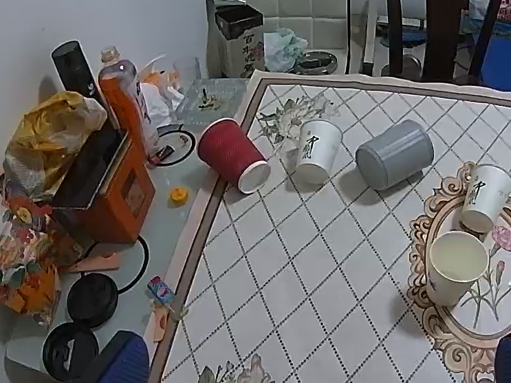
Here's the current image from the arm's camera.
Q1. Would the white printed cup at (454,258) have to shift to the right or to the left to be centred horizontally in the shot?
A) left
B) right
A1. A) left

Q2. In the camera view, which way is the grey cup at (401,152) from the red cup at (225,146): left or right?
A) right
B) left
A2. A) right

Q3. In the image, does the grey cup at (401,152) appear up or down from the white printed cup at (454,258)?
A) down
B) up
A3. B) up

